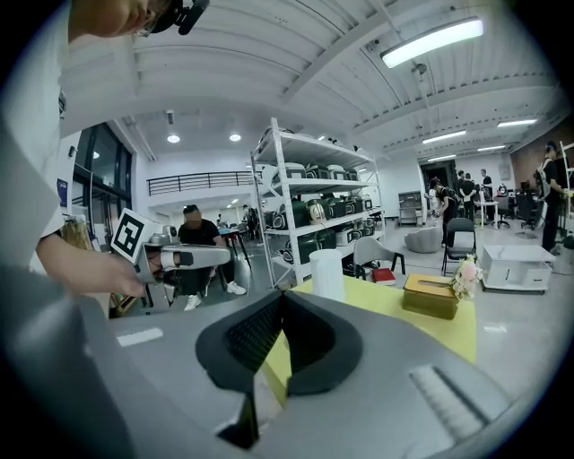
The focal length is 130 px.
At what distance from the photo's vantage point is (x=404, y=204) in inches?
162.55

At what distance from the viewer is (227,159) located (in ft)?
21.80

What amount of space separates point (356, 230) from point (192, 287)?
1990 millimetres

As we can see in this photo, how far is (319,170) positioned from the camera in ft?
4.75

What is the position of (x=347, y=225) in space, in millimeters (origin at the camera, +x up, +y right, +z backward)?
(-16, 873, -1794)

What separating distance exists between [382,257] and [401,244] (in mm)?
2348

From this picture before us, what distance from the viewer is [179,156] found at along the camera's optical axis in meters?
5.37

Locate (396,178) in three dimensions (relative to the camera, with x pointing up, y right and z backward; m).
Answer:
(1.762, 4.329, -4.237)

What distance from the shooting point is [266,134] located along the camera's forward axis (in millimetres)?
1161

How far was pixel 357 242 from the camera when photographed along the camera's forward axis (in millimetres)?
1341

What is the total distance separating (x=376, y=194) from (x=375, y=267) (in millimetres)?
4550

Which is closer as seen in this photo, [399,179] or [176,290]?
[176,290]

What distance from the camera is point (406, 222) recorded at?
162.94 inches

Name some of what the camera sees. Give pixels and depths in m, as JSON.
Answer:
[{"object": "kettle", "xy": [327, 273], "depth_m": 0.505}]

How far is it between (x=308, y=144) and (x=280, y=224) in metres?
0.89

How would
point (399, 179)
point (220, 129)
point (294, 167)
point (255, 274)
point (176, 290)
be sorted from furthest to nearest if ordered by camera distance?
point (220, 129) > point (399, 179) > point (255, 274) > point (294, 167) > point (176, 290)

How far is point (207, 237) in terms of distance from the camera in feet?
5.25

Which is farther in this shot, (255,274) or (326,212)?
(255,274)
